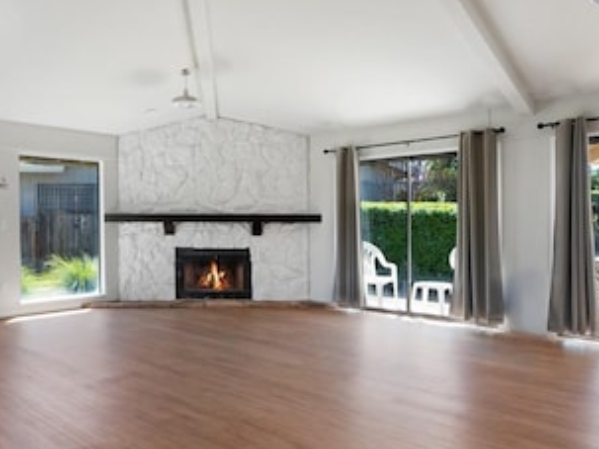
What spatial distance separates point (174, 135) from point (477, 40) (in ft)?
14.5

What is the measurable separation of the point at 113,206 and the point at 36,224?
112cm

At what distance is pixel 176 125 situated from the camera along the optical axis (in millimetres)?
7303

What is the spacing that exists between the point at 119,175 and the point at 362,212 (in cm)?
351

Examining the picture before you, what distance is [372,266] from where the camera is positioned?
23.4 ft

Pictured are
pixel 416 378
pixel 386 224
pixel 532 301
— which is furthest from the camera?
pixel 386 224

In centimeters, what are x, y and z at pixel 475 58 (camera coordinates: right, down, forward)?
(149, -145, 478)

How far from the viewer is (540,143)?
5708mm

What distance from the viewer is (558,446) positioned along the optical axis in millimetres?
2803

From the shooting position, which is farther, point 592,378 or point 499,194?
point 499,194

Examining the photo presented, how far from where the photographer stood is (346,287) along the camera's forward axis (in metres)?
7.05

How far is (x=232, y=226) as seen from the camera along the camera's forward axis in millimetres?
7399

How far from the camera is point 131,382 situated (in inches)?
141

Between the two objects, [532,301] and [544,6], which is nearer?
[544,6]

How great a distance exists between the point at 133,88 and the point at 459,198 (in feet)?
12.7

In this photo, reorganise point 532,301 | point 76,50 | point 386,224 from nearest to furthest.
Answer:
point 76,50
point 532,301
point 386,224

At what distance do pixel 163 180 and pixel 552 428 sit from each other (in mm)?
5723

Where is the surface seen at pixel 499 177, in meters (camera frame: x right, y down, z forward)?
(2.09, -0.51, 5.92)

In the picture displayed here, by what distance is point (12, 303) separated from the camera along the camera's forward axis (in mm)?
6108

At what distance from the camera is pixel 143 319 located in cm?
601

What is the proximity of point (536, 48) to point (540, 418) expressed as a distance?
3.00m

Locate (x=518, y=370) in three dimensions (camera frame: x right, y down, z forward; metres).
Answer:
(1.63, 1.12, 4.20)
